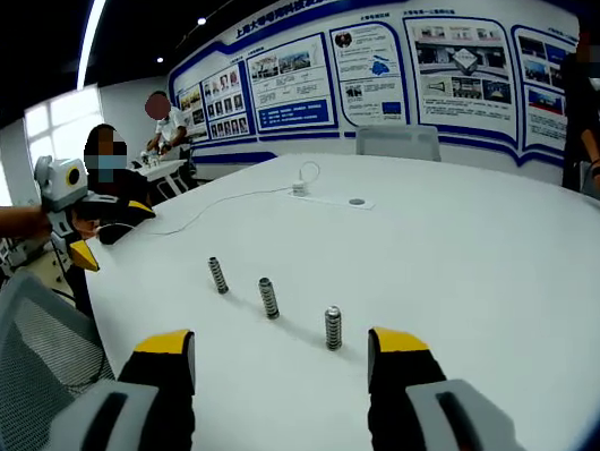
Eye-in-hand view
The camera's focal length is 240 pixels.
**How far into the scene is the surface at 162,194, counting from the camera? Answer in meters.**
about 2.194 meters

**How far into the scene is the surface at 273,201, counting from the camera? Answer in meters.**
about 0.667 meters

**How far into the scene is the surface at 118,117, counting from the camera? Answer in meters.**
about 3.161 meters

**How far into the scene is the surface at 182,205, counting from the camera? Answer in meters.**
about 0.748 meters

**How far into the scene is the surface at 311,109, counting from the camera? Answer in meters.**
about 2.375 meters

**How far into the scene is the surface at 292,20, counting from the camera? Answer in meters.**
about 1.902 meters

